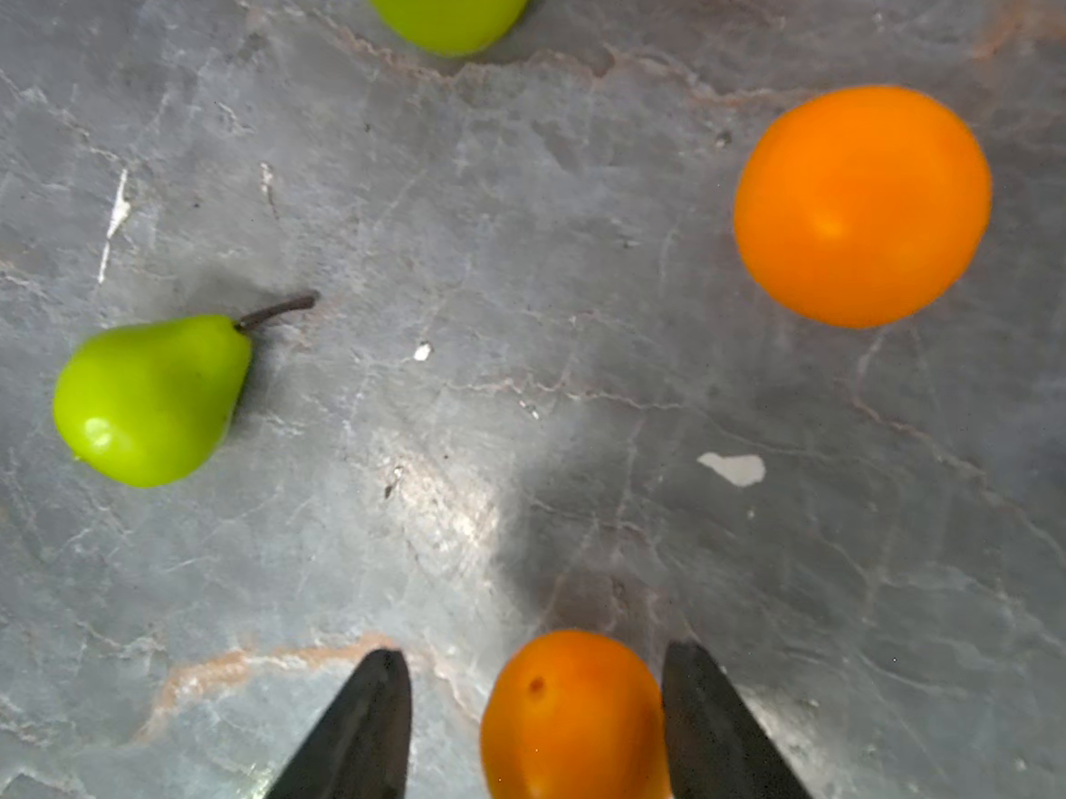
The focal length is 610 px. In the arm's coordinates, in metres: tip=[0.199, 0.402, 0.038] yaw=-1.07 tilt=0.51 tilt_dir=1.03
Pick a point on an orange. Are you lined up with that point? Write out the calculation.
Orange: at (571, 750)
Where the gripper would land: (526, 677)
Gap right in the image: about 0.008 m
Gap up in the image: about -0.008 m
Image right, in the arm's axes = (cos(yaw), sin(yaw)) = (cos(-1.07), sin(-1.07)) = (0.480, -0.877)
Image up, in the arm's axes = (-sin(yaw), cos(yaw)) = (0.877, 0.480)
Move = gap right * image right + gap up * image up = 0.008 * (0.480, -0.877) + (-0.008) * (0.877, 0.480) = (-0.003, -0.011) m
New position = tip + move = (0.199, 0.402) + (-0.003, -0.011) = (0.196, 0.391) m
Length of the move = sqrt((-0.003)^2 + (-0.011)^2) = 0.011 m
Lined up (within 0.02 m)? 0.011 < 0.02, so yes
